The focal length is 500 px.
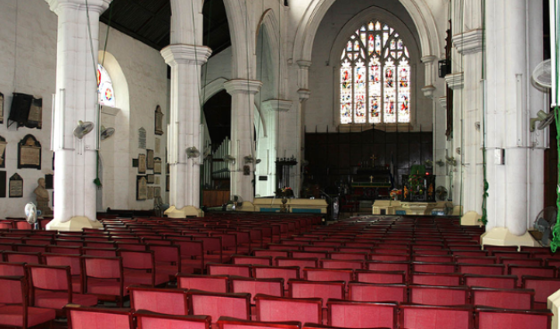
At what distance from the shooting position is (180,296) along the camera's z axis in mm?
3409

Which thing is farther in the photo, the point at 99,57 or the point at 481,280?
the point at 99,57

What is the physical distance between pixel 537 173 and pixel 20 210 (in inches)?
509

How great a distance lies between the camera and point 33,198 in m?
14.1

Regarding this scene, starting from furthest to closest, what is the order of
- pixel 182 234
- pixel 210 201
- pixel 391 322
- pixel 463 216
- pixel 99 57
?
pixel 210 201
pixel 99 57
pixel 463 216
pixel 182 234
pixel 391 322

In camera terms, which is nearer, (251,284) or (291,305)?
(291,305)

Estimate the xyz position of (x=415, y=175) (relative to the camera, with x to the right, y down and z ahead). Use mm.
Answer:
(6160, 499, 22912)

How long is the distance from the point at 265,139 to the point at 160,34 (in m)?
8.04

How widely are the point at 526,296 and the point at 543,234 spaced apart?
442cm

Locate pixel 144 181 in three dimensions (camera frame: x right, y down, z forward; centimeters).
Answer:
(-575, 71, 2063)

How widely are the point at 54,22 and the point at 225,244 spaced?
37.0 ft

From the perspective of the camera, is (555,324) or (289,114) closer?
(555,324)

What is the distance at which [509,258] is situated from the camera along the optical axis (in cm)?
618

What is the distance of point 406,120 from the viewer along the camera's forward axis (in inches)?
1144

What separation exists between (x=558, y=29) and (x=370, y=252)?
3041 millimetres

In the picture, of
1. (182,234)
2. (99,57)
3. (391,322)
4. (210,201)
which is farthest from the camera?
(210,201)

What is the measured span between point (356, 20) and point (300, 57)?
5703 millimetres

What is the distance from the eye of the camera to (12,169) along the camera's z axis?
44.4ft

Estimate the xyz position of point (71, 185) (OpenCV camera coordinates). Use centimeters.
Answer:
(-400, 41, 930)

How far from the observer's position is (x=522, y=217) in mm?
8271

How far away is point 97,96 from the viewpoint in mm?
9858

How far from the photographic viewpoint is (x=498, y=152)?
27.6 ft

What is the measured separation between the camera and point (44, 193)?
14.0 metres
